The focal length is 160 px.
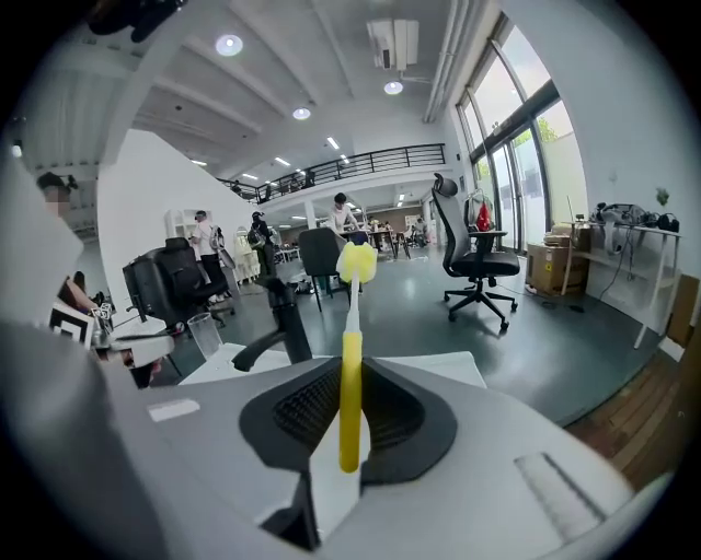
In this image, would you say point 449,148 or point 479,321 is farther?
point 449,148

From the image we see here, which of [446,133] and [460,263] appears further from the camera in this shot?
[446,133]

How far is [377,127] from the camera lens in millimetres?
4523

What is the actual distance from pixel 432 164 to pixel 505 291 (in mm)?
5000

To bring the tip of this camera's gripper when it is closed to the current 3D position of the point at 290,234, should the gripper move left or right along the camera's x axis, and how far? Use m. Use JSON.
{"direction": "left", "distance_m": 2.803}

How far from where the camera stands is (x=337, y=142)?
5.295 meters

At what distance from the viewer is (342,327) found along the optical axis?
132.9 centimetres

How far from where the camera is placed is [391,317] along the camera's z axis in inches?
53.52

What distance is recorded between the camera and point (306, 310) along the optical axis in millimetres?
1755

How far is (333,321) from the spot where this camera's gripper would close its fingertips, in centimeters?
140.3

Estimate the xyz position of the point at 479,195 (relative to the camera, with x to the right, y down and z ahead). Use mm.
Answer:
(2873, -1888, 3023)

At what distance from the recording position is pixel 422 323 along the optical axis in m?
1.204

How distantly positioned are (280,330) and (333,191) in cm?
612.8

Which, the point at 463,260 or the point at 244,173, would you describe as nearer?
the point at 463,260

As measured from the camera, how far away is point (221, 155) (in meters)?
5.222

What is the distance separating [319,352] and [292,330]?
0.939 m

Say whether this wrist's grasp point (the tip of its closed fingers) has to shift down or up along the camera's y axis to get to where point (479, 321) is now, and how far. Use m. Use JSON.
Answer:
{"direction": "down", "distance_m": 0.281}

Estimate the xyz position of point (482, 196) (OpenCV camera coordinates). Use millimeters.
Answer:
(2922, -1846, 2972)

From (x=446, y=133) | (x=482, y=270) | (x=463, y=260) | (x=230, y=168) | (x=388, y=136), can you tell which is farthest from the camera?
(x=230, y=168)

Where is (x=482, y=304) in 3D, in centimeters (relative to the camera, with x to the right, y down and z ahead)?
(116.0, 24.7, 126.2)

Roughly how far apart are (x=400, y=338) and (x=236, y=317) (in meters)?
1.891

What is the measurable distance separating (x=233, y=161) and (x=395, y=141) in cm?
697.4

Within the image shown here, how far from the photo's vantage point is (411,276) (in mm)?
2394

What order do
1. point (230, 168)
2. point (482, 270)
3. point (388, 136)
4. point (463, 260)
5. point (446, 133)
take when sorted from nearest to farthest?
point (482, 270) → point (463, 260) → point (446, 133) → point (388, 136) → point (230, 168)

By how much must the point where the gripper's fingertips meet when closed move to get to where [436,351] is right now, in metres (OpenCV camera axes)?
(0.506, 0.397, 0.784)

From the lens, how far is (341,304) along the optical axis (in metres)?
1.778

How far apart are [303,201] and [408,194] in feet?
12.626
